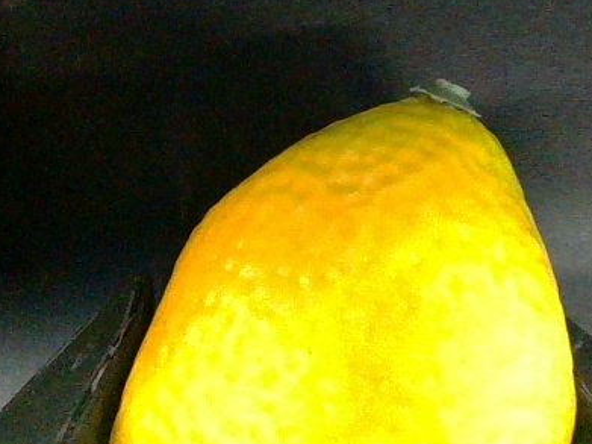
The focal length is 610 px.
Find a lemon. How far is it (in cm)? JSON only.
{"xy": [356, 349], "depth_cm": 6.1}
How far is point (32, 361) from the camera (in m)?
0.123
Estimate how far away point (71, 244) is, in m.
0.122
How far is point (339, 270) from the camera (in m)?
0.063
